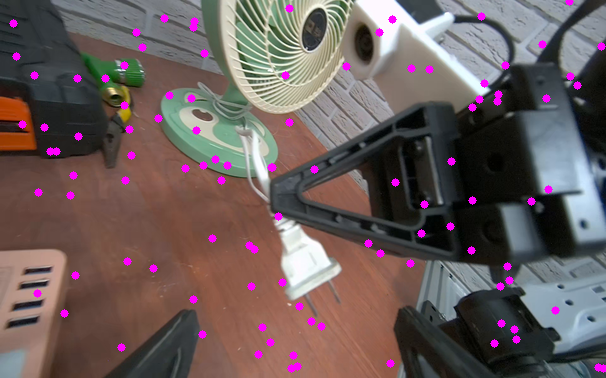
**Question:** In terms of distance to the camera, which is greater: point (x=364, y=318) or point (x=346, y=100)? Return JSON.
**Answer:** {"estimate": "point (x=346, y=100)"}

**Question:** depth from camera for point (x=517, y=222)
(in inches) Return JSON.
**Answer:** {"estimate_in": 3.5}

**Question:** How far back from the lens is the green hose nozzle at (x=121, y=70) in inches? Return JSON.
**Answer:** {"estimate_in": 12.6}

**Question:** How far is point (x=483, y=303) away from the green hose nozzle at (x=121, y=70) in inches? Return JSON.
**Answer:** {"estimate_in": 23.5}

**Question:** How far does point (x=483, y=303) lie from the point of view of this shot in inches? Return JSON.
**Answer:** {"estimate_in": 10.8}

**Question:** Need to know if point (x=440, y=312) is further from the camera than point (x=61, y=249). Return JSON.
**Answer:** {"estimate": true}

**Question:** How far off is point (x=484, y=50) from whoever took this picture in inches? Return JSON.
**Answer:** {"estimate_in": 17.9}

